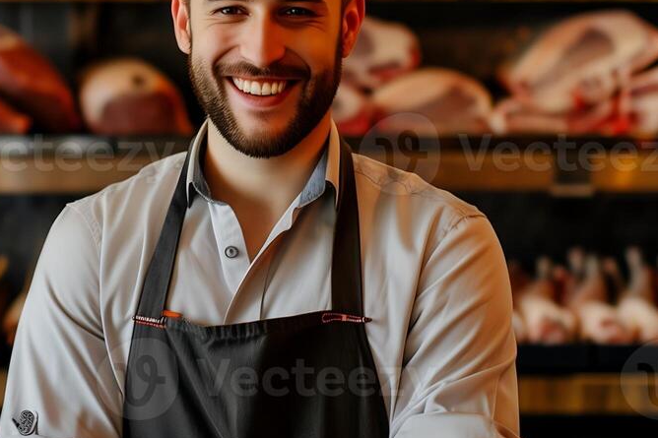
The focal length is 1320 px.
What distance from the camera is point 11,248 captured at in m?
3.71

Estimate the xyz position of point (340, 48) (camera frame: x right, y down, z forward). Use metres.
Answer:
(0.02, -0.24, 1.83)

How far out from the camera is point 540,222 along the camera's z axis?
377cm

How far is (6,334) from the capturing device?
3.27 metres

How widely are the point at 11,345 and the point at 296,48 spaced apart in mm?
1803

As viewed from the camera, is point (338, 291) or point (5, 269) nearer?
point (338, 291)

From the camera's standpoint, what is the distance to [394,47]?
3356 millimetres

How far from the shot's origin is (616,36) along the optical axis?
3353 millimetres

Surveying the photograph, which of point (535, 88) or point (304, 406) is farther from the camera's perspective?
point (535, 88)

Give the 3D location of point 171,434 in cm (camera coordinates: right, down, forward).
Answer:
(-21, 29, 179)

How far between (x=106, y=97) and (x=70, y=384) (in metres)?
1.56

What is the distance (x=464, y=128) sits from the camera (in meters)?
3.31

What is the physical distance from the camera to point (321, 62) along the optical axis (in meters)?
1.77

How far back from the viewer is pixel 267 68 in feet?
5.68

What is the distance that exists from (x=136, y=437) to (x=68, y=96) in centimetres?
164

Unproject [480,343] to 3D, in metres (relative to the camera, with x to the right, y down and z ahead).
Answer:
(0.20, 0.16, 1.77)

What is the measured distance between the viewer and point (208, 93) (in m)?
1.77

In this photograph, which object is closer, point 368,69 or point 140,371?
point 140,371

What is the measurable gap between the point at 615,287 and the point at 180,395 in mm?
1957

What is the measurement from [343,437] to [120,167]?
153 cm

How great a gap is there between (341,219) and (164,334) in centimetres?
30
